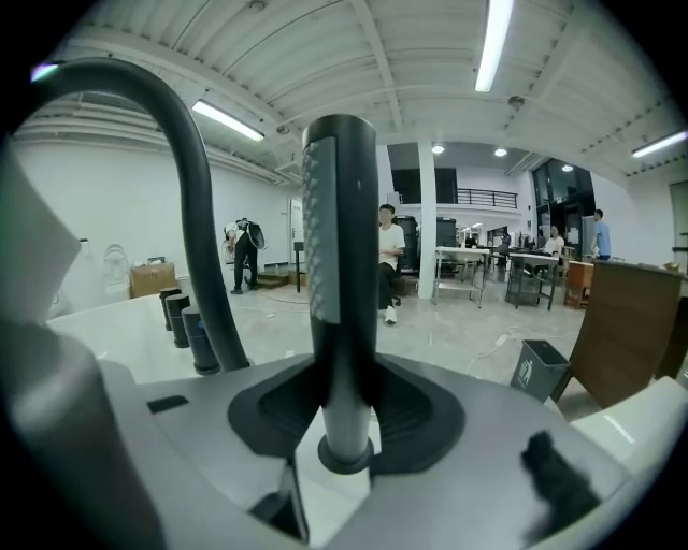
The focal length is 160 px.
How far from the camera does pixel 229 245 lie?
285.3cm

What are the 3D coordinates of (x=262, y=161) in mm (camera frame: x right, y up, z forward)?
(-2067, 2794, 3248)

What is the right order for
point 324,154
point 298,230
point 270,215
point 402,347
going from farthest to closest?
point 298,230, point 270,215, point 402,347, point 324,154

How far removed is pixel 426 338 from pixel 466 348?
35.6 centimetres

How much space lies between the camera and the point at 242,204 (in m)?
3.28

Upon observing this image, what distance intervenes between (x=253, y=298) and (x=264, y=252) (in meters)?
2.03

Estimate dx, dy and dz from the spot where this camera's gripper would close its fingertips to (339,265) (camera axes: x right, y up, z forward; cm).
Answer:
(0.4, 5.7, -4.3)

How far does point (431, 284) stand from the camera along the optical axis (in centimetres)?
235.6

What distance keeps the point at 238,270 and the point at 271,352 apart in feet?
6.97

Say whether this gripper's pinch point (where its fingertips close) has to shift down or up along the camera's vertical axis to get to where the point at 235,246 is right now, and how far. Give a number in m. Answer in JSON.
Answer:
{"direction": "up", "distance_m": 0.570}

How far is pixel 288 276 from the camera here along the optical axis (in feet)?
11.39

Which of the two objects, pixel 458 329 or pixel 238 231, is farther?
pixel 238 231

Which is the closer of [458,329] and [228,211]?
[458,329]

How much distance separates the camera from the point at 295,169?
3576 mm

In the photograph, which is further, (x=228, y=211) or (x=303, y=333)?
(x=228, y=211)

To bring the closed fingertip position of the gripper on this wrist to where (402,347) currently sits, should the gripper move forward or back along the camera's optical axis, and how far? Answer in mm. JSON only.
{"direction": "forward", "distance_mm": 1129}

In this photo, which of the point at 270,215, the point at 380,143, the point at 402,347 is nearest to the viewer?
the point at 402,347

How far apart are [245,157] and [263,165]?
59.3cm

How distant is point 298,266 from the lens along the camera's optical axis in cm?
272.5

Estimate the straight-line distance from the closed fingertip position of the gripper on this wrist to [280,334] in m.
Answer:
1.54

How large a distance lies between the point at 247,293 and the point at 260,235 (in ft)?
3.63

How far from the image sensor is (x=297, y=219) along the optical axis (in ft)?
16.40

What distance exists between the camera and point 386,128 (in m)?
2.20

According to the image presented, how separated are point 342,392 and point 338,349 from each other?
2.8cm

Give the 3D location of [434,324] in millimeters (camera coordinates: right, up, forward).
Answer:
(934, -530, 1570)

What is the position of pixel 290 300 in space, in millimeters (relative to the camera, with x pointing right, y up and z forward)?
(-863, -384, 2400)

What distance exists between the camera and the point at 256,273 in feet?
9.99
